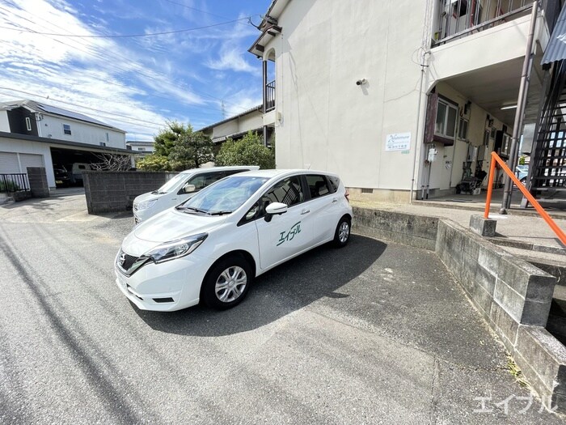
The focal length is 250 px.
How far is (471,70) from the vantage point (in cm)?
605

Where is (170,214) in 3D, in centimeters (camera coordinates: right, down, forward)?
(-155, 3, 350)

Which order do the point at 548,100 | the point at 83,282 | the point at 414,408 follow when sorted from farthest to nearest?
the point at 548,100, the point at 83,282, the point at 414,408

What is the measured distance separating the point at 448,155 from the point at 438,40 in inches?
134

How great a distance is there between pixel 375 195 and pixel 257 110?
37.9 ft

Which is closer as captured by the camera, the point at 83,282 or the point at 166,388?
the point at 166,388

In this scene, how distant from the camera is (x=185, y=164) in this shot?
14500mm

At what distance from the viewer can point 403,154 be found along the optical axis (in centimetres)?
734

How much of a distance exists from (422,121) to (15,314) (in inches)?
342

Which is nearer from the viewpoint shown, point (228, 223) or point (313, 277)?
point (228, 223)

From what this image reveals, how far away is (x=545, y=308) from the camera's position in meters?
1.99

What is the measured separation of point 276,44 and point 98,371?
13460 millimetres

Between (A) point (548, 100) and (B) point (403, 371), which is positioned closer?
(B) point (403, 371)

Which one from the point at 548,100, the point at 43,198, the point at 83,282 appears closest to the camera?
the point at 83,282

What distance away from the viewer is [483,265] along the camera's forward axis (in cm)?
279

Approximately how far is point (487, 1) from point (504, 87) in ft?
8.49

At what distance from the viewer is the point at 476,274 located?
2.96 meters

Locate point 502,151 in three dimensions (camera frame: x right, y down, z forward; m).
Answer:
(11.21, -3.10, 12.98)

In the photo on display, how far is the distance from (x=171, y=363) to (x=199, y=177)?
5.34 metres

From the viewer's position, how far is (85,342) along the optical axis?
245 cm

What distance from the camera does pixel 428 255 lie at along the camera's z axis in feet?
15.1

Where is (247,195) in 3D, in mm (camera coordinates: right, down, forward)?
(-477, -230, 3447)

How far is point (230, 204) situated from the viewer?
335 centimetres
